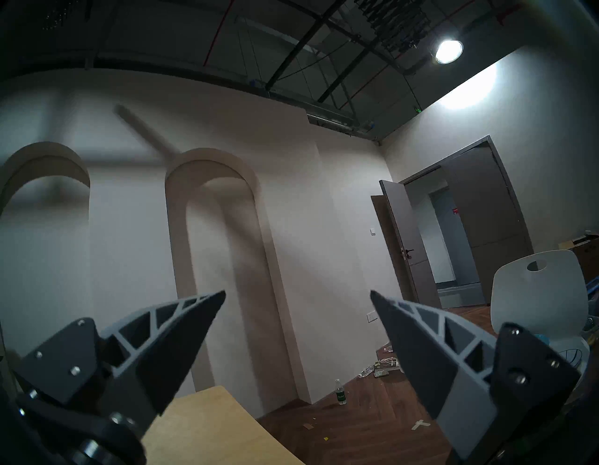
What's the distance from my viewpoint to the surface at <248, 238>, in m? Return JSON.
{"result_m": 2.01}
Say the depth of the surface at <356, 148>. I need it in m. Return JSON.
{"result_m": 3.52}
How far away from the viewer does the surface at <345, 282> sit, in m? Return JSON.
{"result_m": 2.22}
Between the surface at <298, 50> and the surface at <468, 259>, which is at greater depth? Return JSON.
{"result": "surface at <468, 259>"}
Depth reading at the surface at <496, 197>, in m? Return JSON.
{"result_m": 2.56}
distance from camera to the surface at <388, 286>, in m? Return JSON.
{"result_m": 2.86}
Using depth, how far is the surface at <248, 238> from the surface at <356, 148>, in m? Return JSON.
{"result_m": 2.46}
